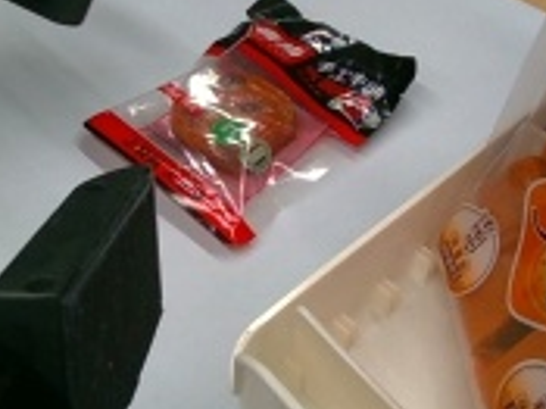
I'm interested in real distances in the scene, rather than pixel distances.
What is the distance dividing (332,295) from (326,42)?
194mm

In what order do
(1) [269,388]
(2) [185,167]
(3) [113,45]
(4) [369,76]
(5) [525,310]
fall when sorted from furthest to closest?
(3) [113,45]
(4) [369,76]
(2) [185,167]
(5) [525,310]
(1) [269,388]

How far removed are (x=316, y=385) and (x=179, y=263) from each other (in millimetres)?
100

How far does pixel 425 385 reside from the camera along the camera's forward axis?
26.5 centimetres

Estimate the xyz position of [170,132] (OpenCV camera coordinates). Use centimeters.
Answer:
(-5.1, -3.6, 33.8)

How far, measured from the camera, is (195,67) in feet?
1.181

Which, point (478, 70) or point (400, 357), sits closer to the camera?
point (400, 357)

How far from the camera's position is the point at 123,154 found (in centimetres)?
33.5

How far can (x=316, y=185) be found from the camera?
0.338 meters

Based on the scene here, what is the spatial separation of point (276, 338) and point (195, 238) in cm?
9.8

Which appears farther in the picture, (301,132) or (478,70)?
(478,70)

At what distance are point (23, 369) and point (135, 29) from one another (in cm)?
37.7

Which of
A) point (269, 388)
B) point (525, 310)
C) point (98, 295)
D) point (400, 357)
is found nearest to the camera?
point (98, 295)

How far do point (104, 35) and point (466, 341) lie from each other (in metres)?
0.286

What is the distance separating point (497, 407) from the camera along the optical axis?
8.91 inches

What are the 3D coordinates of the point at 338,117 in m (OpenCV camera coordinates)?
(0.035, -0.047, 0.357)

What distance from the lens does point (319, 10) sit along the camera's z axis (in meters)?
0.437

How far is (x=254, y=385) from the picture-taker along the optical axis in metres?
0.188

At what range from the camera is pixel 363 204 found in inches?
13.04

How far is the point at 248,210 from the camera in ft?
1.062

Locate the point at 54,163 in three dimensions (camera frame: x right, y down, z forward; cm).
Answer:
(-10.9, -2.1, 34.5)

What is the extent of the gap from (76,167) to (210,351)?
12.5 centimetres

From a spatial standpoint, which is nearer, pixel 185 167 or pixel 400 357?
pixel 400 357
